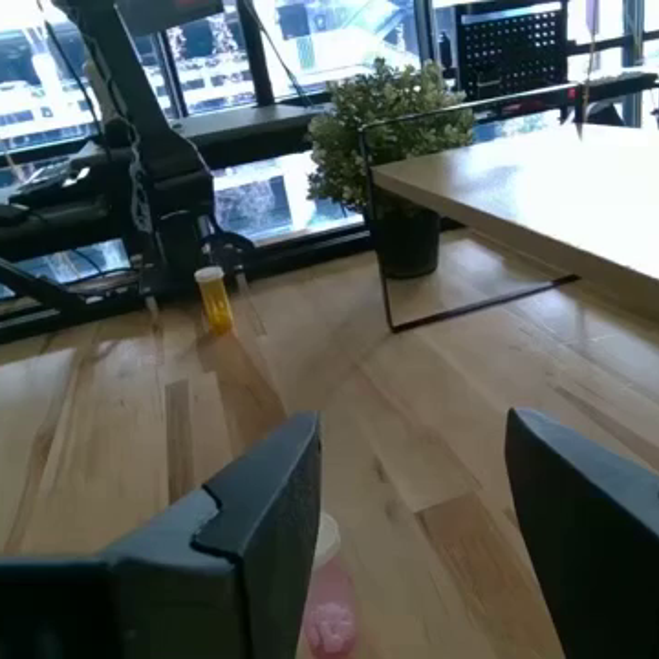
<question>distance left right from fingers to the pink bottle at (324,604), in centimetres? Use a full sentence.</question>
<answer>The left/right gap between the gripper fingers and the pink bottle at (324,604) measures 3.0 cm to the left.</answer>
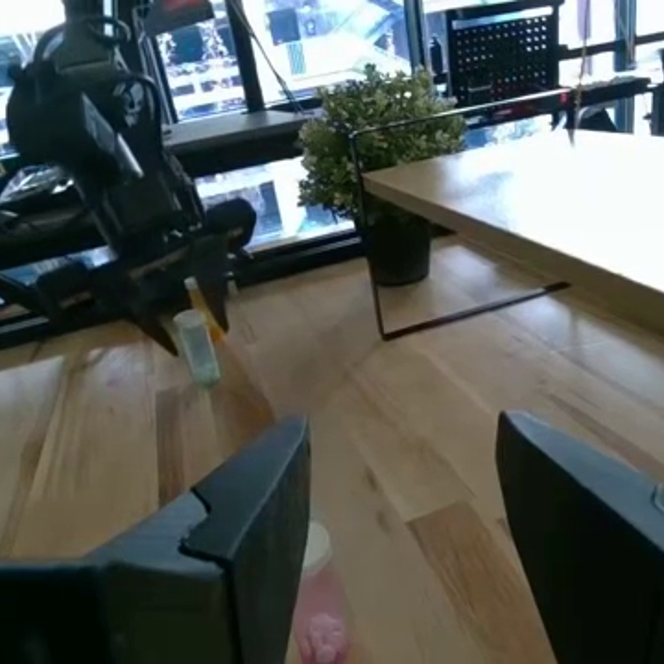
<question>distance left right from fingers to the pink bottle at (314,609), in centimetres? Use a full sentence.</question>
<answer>The left/right gap between the gripper fingers and the pink bottle at (314,609) measures 3.1 cm to the left.</answer>
